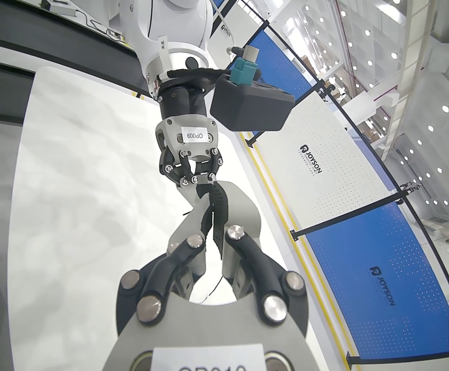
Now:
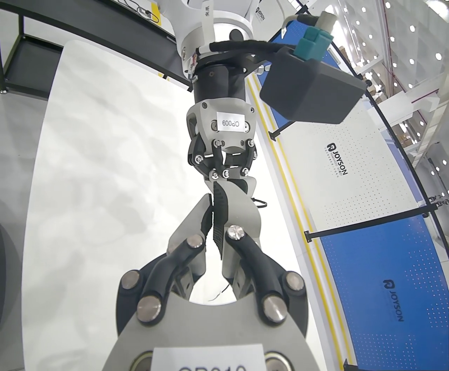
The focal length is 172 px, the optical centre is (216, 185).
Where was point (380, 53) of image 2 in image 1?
[340, 58]
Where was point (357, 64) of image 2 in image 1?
[321, 71]
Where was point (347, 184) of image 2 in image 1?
[323, 181]
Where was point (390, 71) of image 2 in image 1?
[351, 74]
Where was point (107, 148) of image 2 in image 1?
[86, 166]
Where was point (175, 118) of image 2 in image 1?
[151, 134]
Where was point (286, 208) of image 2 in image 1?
[271, 211]
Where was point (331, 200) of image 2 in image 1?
[311, 197]
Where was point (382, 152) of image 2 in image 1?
[349, 148]
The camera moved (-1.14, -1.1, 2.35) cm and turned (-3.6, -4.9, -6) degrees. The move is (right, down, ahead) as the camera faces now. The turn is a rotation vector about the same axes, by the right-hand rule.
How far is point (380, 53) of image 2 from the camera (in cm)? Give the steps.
In image 1: (340, 58)
Lens distortion: too large to triangulate
Depth by eye ≈ 379.3 cm
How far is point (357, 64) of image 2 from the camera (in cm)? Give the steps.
In image 1: (321, 71)
Lens distortion: too large to triangulate
Depth by eye ≈ 412.0 cm
